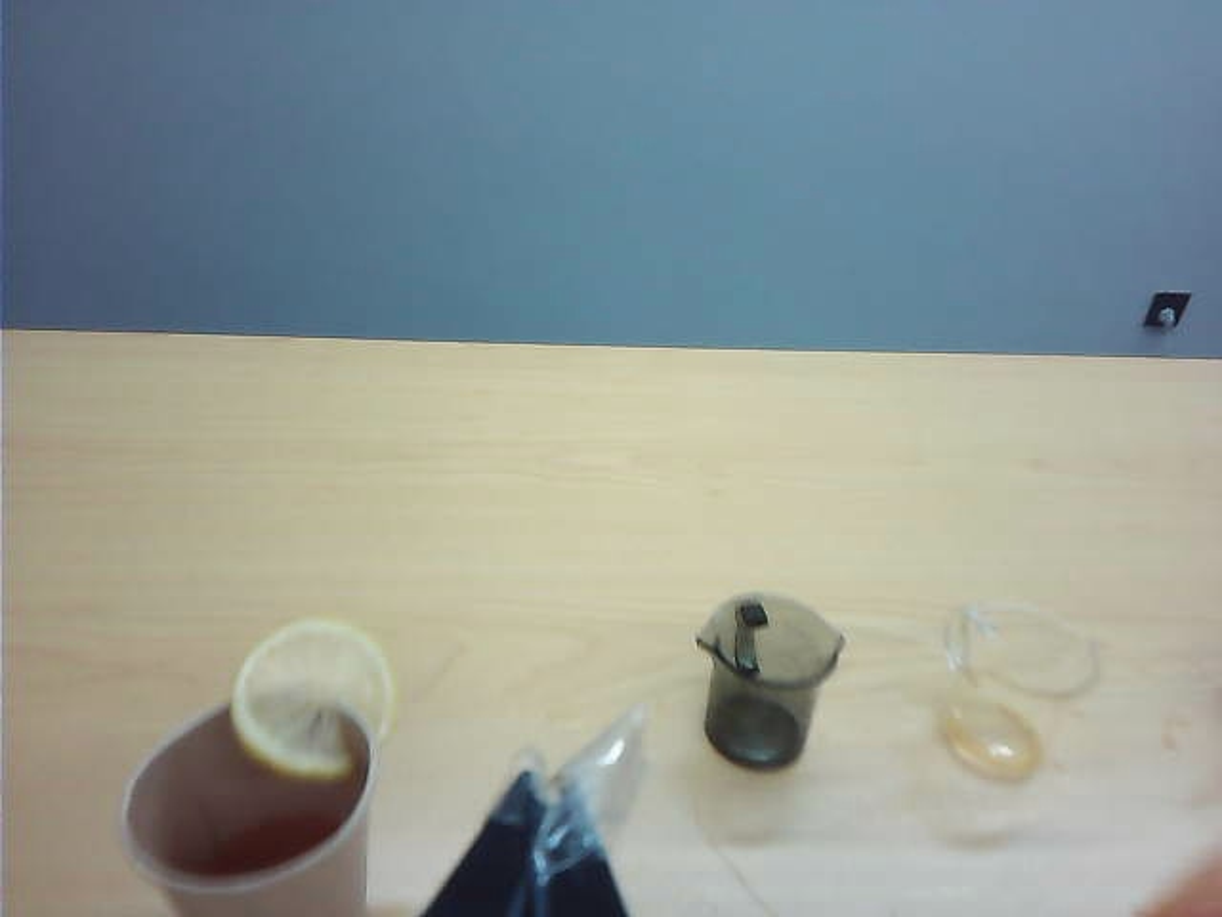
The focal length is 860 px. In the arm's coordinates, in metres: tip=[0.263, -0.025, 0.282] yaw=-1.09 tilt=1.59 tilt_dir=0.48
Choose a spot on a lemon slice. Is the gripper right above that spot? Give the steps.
Lemon slice: pixel (312, 696)
Spot straight below the gripper: below the picture
Gap right in the picture: about -0.101 m
Gap up in the picture: about 0.165 m
Picture right, in the arm's axes = (cos(yaw), sin(yaw)) = (cos(-1.09), sin(-1.09)) = (0.462, -0.887)
Picture up, in the arm's axes = (-sin(yaw), cos(yaw)) = (0.887, 0.462)
Move = gap right * picture right + gap up * picture up = -0.101 * (0.462, -0.887) + 0.165 * (0.887, 0.462) = (0.100, 0.166) m
Target = tip + move = (0.263, -0.025) + (0.100, 0.166) = (0.363, 0.141) m
Distance to move = sqrt(0.100^2 + 0.166^2) = 0.194 m
Lined up (within 0.02 m)? 0.194 >= 0.02, so no
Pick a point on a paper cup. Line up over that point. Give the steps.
Paper cup: pixel (249, 841)
Spot straight below the gripper: below the picture
Gap right in the picture: about -0.126 m
Gap up in the picture: about 0.147 m
Picture right, in the arm's axes = (cos(yaw), sin(yaw)) = (cos(-1.09), sin(-1.09)) = (0.462, -0.887)
Picture up, in the arm's axes = (-sin(yaw), cos(yaw)) = (0.887, 0.462)
Move = gap right * picture right + gap up * picture up = -0.126 * (0.462, -0.887) + 0.147 * (0.887, 0.462) = (0.072, 0.180) m
Target = tip + move = (0.263, -0.025) + (0.072, 0.180) = (0.335, 0.155) m
Distance to move = sqrt(0.072^2 + 0.180^2) = 0.194 m
Lined up to begin with (within 0.02 m)? 0.194 >= 0.02, so no
